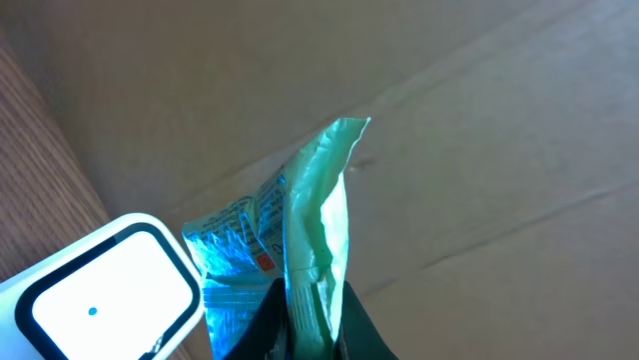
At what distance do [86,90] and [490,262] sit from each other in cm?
38.7

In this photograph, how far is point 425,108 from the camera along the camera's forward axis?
251mm

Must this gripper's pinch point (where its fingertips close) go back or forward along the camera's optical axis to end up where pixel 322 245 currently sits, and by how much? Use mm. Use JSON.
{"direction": "back", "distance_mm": 19}

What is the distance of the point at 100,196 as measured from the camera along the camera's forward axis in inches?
11.71

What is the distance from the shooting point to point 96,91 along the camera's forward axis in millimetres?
299

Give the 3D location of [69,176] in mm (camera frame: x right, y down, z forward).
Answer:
(-216, -2, 280)

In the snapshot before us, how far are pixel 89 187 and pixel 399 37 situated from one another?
0.30 m

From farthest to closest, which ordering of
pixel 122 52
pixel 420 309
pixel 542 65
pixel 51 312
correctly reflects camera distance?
pixel 122 52 → pixel 420 309 → pixel 542 65 → pixel 51 312

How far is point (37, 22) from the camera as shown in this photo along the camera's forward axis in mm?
310

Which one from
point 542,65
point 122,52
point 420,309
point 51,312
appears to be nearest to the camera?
point 51,312

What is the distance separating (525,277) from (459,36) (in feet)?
0.63

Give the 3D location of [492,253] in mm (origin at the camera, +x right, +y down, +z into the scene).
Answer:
(140, 59, 255)

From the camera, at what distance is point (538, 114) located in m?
0.24

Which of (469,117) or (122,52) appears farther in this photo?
(122,52)

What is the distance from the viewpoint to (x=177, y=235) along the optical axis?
0.978 ft

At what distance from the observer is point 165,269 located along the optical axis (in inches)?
8.31

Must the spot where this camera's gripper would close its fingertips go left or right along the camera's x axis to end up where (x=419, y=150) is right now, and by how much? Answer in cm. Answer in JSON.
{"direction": "right", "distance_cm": 8.2}

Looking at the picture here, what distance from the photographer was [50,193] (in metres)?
0.26

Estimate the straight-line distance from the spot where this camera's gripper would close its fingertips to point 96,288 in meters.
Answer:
0.15

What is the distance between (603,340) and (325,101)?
0.28 metres

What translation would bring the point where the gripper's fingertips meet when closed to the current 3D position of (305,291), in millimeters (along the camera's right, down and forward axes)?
(-2, -9, -21)

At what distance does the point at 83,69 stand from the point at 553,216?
0.42m

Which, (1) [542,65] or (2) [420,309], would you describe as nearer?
(1) [542,65]

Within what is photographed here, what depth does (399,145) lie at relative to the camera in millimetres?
258

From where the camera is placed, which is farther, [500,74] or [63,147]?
[63,147]

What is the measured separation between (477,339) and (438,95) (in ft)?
0.66

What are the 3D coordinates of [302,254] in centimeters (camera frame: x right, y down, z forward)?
(-0.3, 1.8, 7.6)
